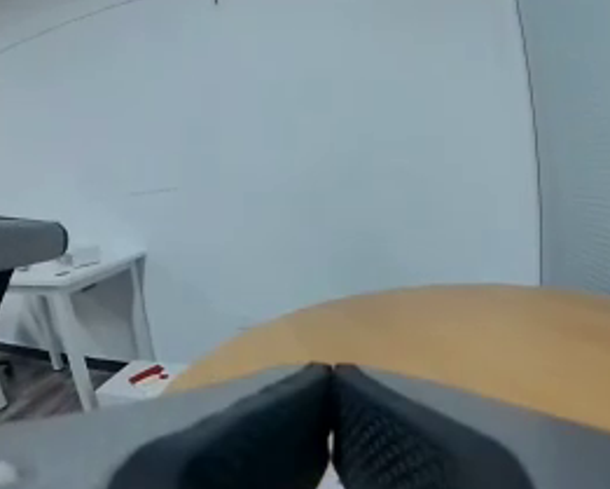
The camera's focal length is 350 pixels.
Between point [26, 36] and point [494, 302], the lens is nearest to point [494, 302].
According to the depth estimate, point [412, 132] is 1.54 meters from the camera.
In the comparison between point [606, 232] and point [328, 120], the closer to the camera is point [606, 232].
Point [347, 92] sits 1.56 meters from the camera.
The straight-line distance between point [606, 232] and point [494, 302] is 0.46 meters.
